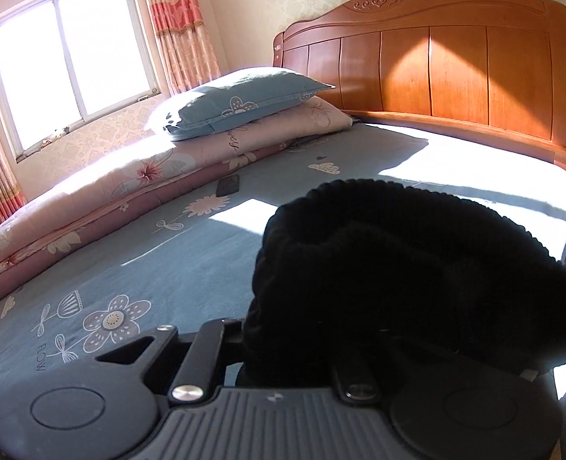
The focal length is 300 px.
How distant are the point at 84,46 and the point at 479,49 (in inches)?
107.85

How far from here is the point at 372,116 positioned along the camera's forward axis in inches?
49.85

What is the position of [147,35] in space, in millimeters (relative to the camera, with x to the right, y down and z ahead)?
(-1119, -1647, 1893)

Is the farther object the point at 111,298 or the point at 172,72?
the point at 172,72

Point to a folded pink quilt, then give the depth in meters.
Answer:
(92, 203), 0.850 meters

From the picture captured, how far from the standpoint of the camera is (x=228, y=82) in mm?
1068

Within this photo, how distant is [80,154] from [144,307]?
6.997 ft

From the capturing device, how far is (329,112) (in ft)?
4.12

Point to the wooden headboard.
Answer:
(436, 64)

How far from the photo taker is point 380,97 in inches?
47.59

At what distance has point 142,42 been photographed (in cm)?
196.7

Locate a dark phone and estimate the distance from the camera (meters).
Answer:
(228, 185), 0.998 meters

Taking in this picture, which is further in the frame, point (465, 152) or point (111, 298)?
point (465, 152)

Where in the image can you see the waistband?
[396, 262]

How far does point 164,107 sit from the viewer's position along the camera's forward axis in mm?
1035

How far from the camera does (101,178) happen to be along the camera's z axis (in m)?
0.86

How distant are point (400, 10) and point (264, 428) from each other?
4.694 ft

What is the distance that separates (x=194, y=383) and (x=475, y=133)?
117.9 cm

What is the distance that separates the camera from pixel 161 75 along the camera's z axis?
2.11m

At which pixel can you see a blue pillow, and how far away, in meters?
(234, 102), 1.013 meters

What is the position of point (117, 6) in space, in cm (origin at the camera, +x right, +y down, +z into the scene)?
(-142.6, -198.2, 171.9)

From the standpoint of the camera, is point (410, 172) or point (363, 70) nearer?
point (410, 172)
